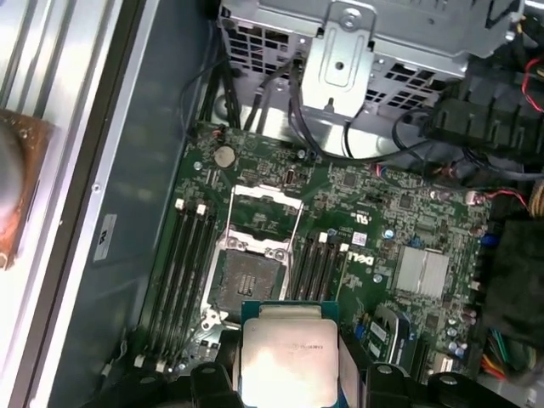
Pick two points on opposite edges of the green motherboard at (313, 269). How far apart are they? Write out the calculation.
Physical size ~ 29.9 cm
Endpoints: (162, 235), (464, 304)
Apparent size = sqrt((464 - 162)**2 + (304 - 235)**2) = 310 px
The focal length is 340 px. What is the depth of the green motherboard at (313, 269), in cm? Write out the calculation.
Depth = focal length * physical size / apparent size = 340 * 29.9 / 310 = 32.8 cm
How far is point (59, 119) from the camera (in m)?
0.348
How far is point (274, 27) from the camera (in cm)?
25.4
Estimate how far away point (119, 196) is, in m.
0.217
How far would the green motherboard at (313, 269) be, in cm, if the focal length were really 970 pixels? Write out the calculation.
Depth = focal length * physical size / apparent size = 970 * 29.9 / 310 = 93.6 cm
